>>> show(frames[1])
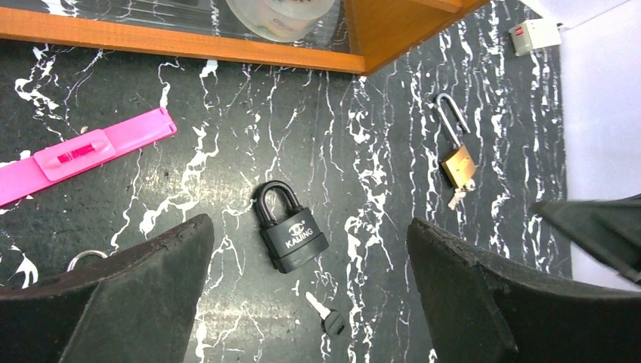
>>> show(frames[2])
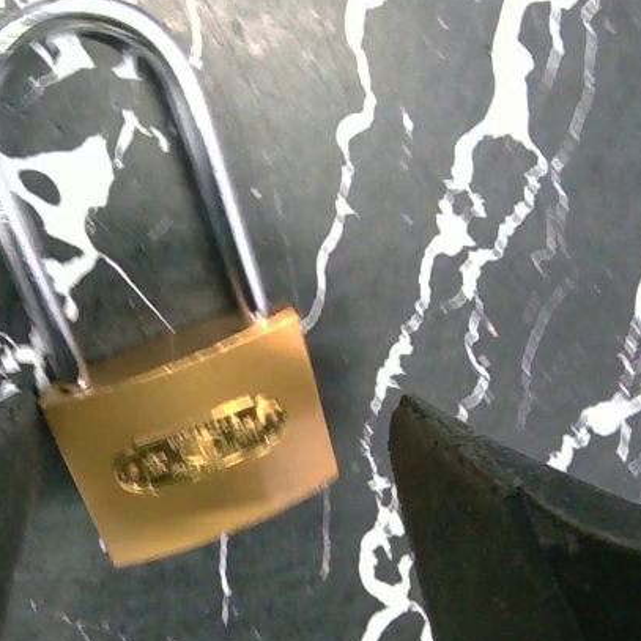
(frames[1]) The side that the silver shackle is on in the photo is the right.
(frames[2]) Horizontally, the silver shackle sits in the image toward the left.
